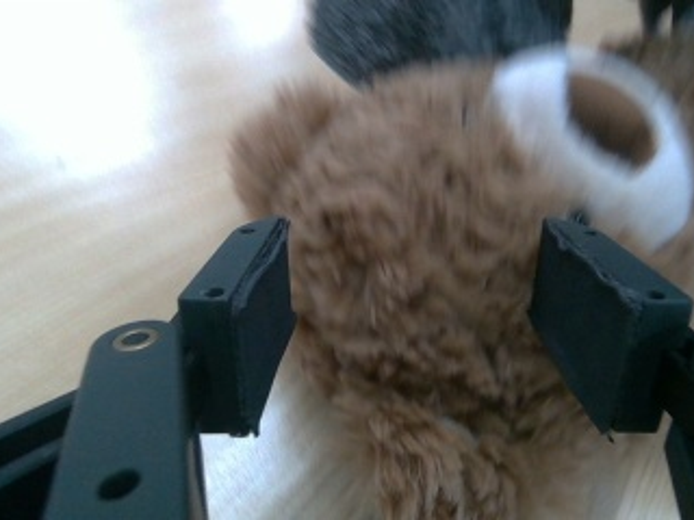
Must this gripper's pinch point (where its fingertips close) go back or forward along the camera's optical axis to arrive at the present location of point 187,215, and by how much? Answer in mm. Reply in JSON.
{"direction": "forward", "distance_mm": 107}

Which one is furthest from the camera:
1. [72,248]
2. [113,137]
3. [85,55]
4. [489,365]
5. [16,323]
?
[85,55]

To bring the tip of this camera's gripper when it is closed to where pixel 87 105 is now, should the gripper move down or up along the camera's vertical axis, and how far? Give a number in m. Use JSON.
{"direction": "up", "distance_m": 0.083}

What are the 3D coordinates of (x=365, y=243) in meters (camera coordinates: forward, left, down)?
(0.104, -0.004, -0.004)

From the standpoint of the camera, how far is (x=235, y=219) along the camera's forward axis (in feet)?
0.72

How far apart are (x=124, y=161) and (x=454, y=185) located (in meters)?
0.19

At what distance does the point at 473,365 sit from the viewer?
9.8cm

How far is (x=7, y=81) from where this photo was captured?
0.26m

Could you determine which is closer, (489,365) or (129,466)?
(129,466)

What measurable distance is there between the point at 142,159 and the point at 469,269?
0.633ft

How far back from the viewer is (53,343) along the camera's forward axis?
17.6cm

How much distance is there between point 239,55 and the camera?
0.989ft

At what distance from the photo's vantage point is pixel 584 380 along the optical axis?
7.5 cm

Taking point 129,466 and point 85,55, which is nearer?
point 129,466

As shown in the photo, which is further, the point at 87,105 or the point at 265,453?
the point at 87,105

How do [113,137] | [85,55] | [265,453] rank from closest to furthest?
[265,453] < [113,137] < [85,55]

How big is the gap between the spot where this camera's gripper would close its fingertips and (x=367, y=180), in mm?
25

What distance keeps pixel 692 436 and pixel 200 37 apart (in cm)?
33.0

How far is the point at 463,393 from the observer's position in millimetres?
100

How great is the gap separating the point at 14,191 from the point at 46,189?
0.041 ft

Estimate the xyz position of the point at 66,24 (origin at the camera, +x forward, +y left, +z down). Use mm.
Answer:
(301, 171, -144)

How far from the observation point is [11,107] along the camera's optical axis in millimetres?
249

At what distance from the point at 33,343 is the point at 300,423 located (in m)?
0.10

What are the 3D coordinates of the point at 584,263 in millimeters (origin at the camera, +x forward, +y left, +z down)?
(76, -40, 1)

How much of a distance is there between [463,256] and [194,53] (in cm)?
26.3

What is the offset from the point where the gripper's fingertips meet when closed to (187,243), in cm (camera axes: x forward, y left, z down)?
(9.8, 8.7, -0.9)

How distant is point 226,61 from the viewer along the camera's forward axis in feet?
0.97
